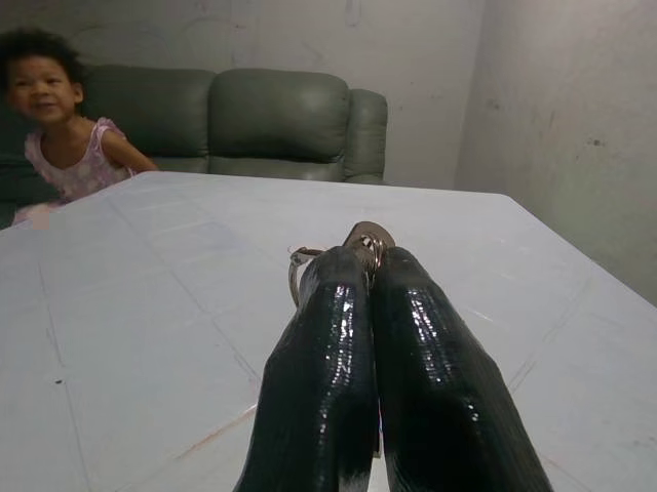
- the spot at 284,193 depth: 82.3 centimetres
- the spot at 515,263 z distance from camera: 54.1 centimetres
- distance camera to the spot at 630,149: 81.8 centimetres
